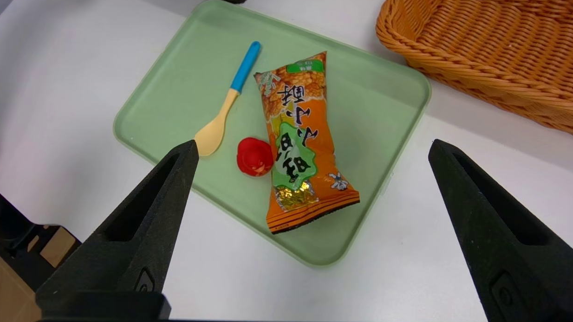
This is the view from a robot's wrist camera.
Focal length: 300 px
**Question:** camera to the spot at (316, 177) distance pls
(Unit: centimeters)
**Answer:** The z-distance from the camera to the spot at (316, 177) is 31.0cm.

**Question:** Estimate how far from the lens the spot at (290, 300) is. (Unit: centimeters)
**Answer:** The spot at (290, 300) appears at a camera distance of 33.1cm.

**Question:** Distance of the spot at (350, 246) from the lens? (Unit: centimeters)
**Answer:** Seen from the camera, the spot at (350, 246) lies at a depth of 33.1cm.

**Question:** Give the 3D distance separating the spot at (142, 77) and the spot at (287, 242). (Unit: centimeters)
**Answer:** A string stretched from the spot at (142, 77) to the spot at (287, 242) would measure 35.1cm.

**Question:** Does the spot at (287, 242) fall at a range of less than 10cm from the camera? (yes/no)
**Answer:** no

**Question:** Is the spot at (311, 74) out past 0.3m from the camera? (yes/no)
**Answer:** yes

